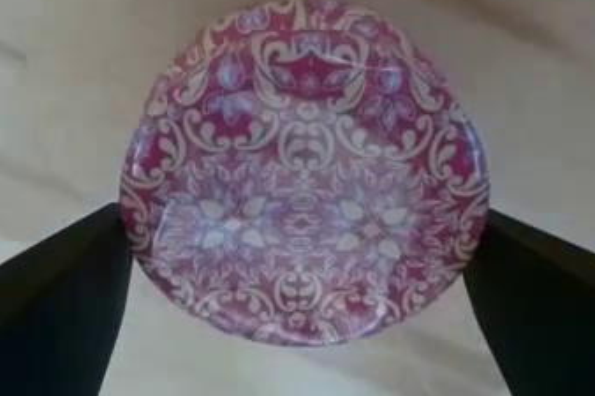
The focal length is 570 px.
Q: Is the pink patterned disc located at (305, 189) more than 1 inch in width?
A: Yes
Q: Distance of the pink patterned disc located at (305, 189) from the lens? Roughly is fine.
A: ~4 inches
